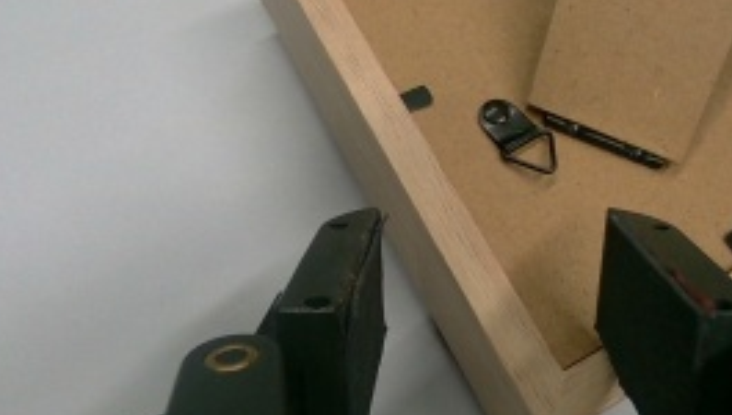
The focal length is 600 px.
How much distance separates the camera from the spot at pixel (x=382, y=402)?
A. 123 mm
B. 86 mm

A. 123 mm

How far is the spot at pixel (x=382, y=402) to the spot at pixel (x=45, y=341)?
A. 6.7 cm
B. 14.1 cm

A. 6.7 cm

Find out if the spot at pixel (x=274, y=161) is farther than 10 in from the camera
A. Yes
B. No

B. No

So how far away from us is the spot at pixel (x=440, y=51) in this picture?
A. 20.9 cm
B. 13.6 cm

B. 13.6 cm

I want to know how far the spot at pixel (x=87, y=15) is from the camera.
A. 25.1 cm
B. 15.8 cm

B. 15.8 cm

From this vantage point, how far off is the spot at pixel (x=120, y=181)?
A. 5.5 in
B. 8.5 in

A. 5.5 in

